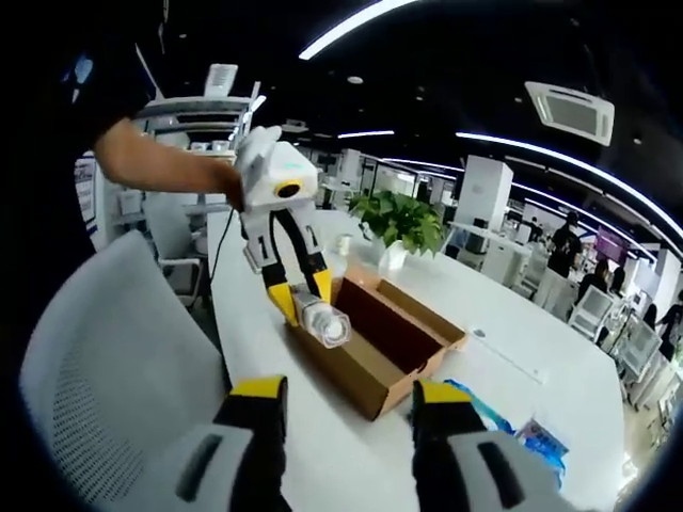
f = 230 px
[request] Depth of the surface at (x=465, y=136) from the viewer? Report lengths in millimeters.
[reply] 3426 millimeters.
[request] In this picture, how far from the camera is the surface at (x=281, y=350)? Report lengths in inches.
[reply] 15.8 inches.
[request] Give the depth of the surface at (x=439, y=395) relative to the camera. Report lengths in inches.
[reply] 3.4 inches.
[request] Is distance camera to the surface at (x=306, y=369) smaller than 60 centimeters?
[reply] Yes.
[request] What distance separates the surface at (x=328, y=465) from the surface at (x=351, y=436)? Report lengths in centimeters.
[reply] 6.0 centimeters.
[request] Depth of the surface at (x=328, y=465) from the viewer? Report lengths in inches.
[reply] 8.4 inches.
